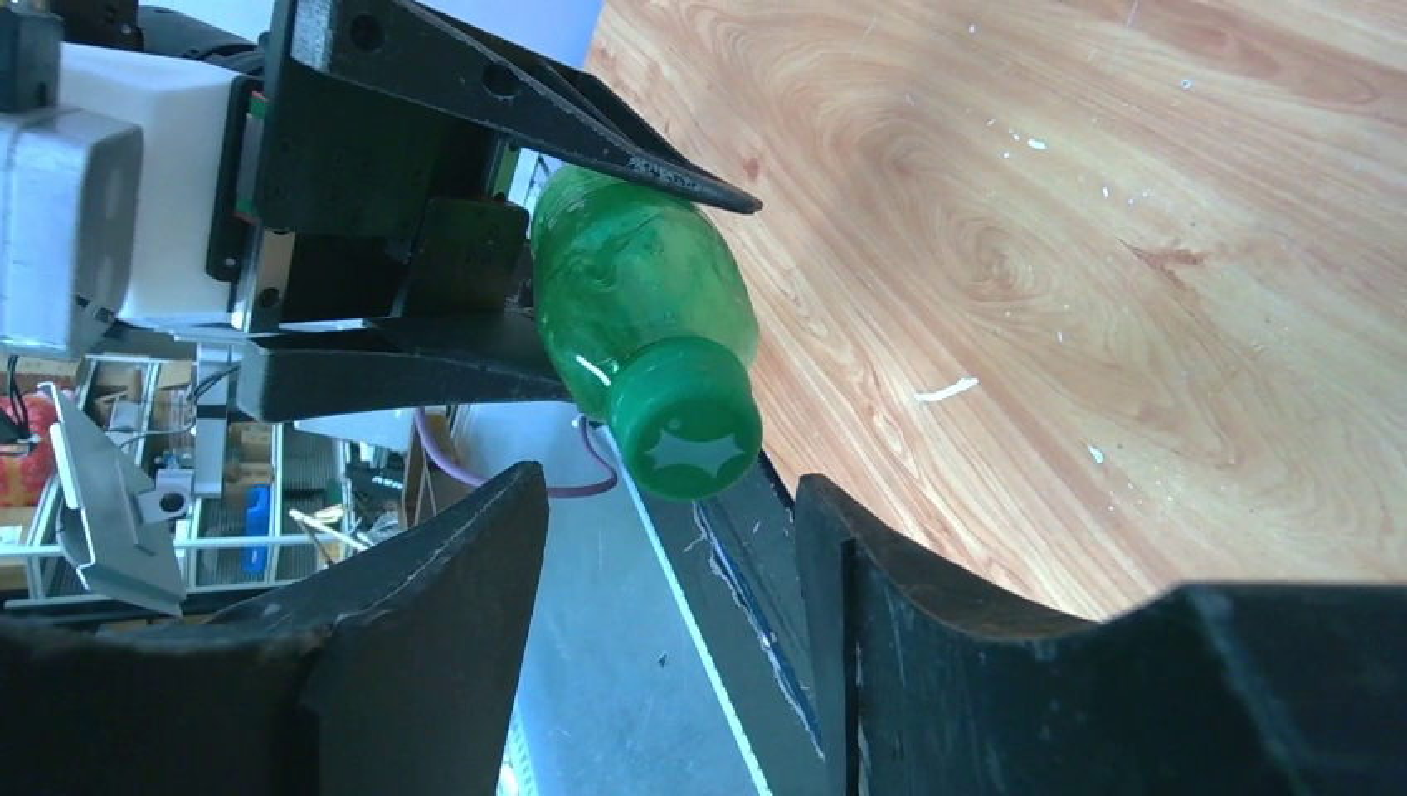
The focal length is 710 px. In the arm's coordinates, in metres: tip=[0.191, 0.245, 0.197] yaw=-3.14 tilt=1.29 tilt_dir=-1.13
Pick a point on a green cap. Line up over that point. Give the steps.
Green cap: pixel (686, 422)
Where the gripper would land: (667, 479)
Gap right in the picture ≈ 0.012 m
Gap up in the picture ≈ 0.011 m
Picture right, in the arm's axes = (cos(yaw), sin(yaw)) = (cos(-3.14), sin(-3.14)) = (-1.000, -0.002)
Picture up, in the arm's axes = (-sin(yaw), cos(yaw)) = (0.002, -1.000)
Move = gap right × picture right + gap up × picture up = 0.012 × (-1.000, -0.002) + 0.011 × (0.002, -1.000) = (-0.012, -0.011) m
New position = tip + move = (0.191, 0.245) + (-0.012, -0.011) = (0.179, 0.234) m
Length of the move = √((-0.012)² + (-0.011)²) = 0.016 m
Lined up before moving (within 0.02 m)? 0.016 < 0.02, so yes
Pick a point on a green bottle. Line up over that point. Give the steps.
Green bottle: pixel (647, 322)
Where the gripper would land: (667, 479)
Gap right in the picture ≈ -0.006 m
Gap up in the picture ≈ 0.036 m
Picture right, in the arm's axes = (cos(yaw), sin(yaw)) = (cos(-3.14), sin(-3.14)) = (-1.000, -0.002)
Picture up, in the arm's axes = (-sin(yaw), cos(yaw)) = (0.002, -1.000)
Move = gap right × picture right + gap up × picture up = -0.006 × (-1.000, -0.002) + 0.036 × (0.002, -1.000) = (0.006, -0.036) m
New position = tip + move = (0.191, 0.245) + (0.006, -0.036) = (0.197, 0.209) m
Length of the move = √(0.006² + (-0.036)²) = 0.036 m
Lined up before moving (within 0.02 m)? 0.036 ≥ 0.02, so no
